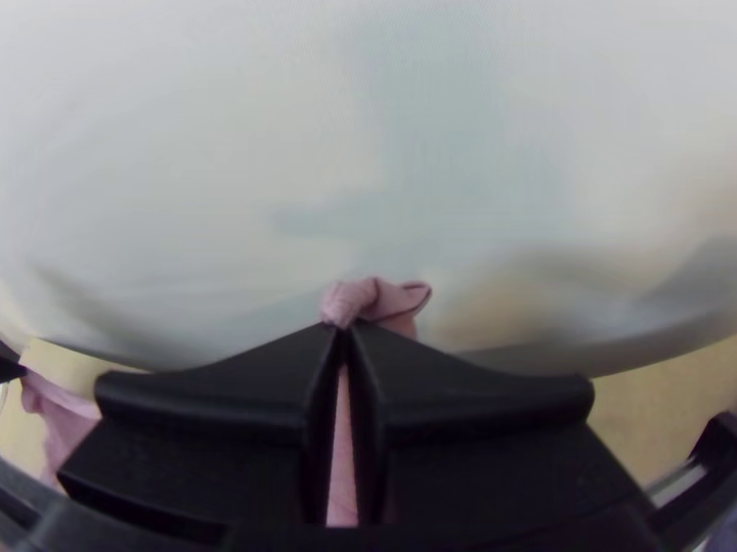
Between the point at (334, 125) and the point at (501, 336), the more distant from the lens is the point at (501, 336).
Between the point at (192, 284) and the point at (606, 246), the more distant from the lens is the point at (192, 284).
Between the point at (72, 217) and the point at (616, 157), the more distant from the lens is the point at (72, 217).
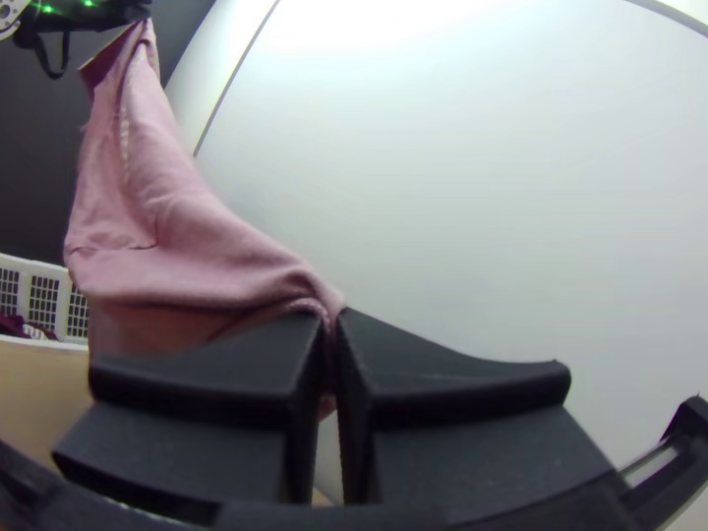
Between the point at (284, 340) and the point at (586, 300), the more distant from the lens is the point at (586, 300).
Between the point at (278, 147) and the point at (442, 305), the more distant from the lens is the point at (278, 147).
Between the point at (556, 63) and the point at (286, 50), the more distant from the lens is the point at (286, 50).
